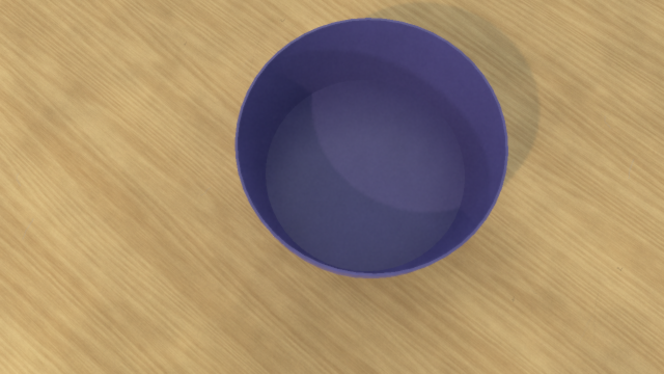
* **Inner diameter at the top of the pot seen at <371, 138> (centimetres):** 12.4
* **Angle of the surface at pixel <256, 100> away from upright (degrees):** 3
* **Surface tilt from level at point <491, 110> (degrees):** 88
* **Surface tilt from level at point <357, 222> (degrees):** 0
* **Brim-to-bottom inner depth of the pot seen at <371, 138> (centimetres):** 5.2
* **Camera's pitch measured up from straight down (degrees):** 15
